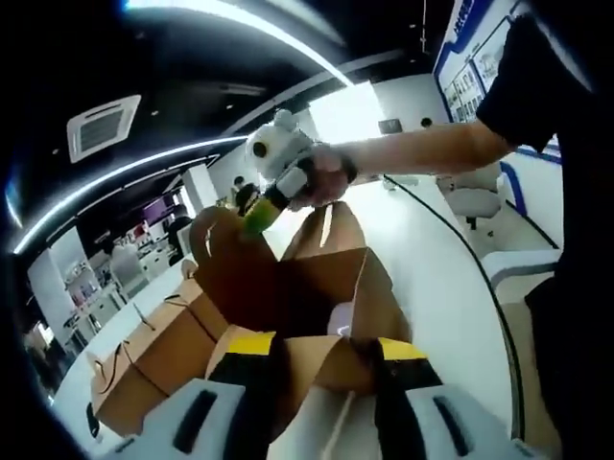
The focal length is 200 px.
The estimated depth of the open brown paper box located at 326,287 from the camera is 202 mm.
Of the spot at 448,352 and the white table located at 436,268, the one farther from the camera is the white table located at 436,268.
From the lens, the spot at 466,138 is about 230 mm away.
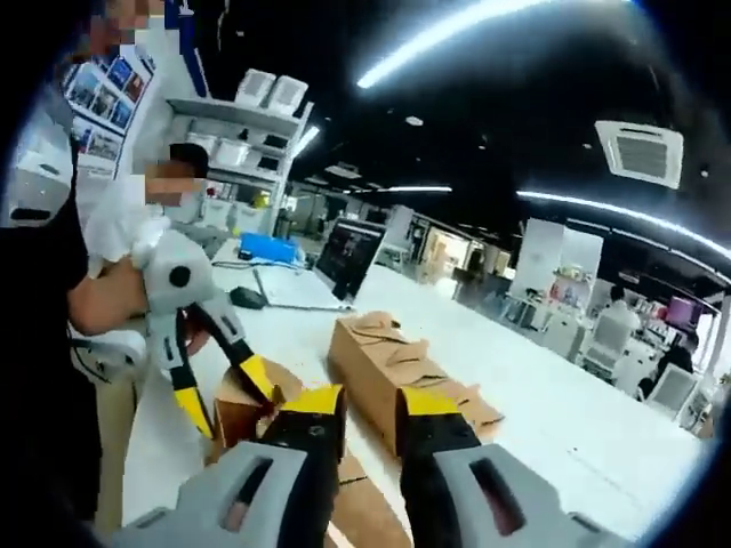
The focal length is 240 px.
The estimated depth of the monitor located at 350,258 from the camera is 765 mm.
Of the mouse located at 246,300 and the spot at 281,287, the one farther from the camera is the spot at 281,287.
From the lens, the spot at 232,145 is about 1705 mm away.
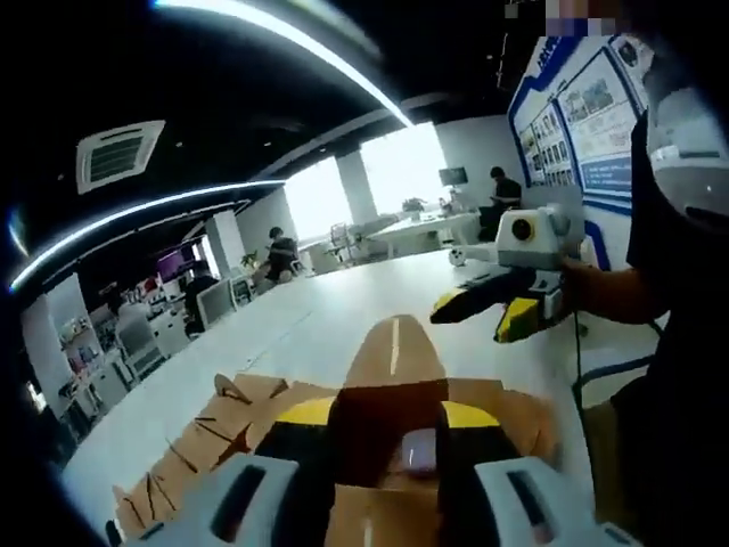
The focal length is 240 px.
The estimated depth of the open brown paper box located at 393,353 from the camera is 218 mm.
Of the white table located at 296,331 and the spot at 418,136, the one farther from the camera is the spot at 418,136.
From the lens, the spot at 335,136 is about 3624 mm away.
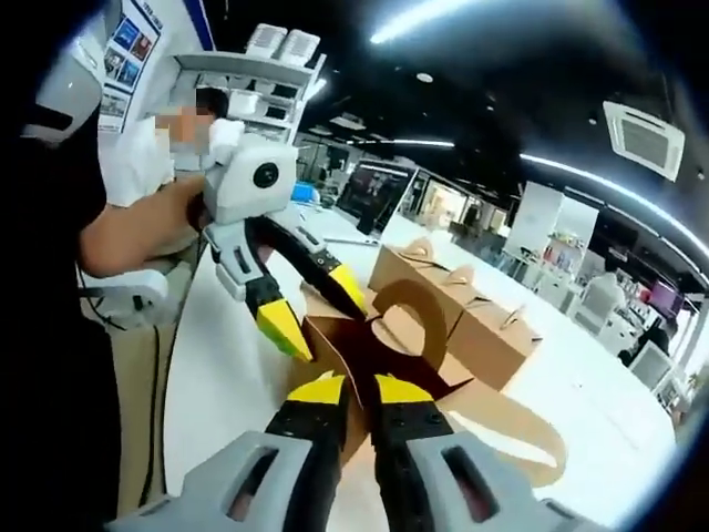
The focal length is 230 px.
The estimated depth of the spot at 415,85 from the camera is 2624 mm.
Of the spot at 371,101 and the spot at 394,183, the one farther from the camera is the spot at 371,101.
From the lens, the spot at 218,435 is about 115 mm away.
